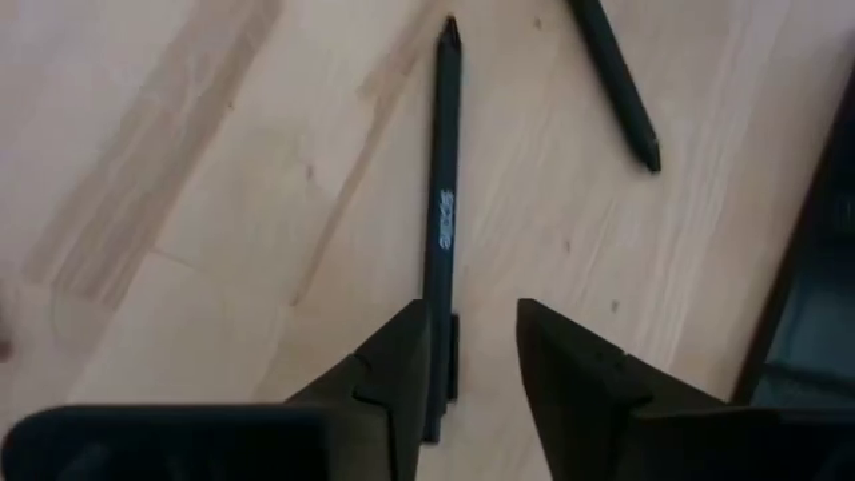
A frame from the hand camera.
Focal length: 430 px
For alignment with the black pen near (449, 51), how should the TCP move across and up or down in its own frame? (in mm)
left by 4 / up by 65
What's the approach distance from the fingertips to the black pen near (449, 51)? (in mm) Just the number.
71
